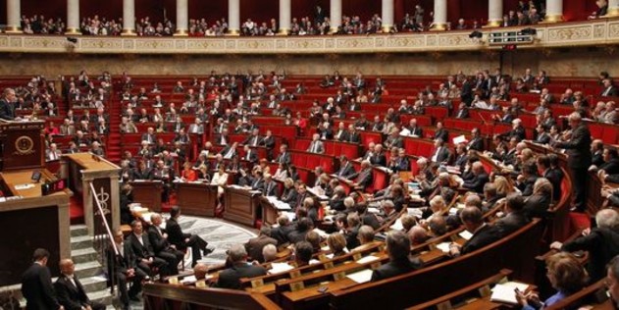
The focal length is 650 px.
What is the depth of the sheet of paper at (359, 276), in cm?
563.3
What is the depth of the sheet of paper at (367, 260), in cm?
629.7
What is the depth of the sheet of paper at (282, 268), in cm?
689.3
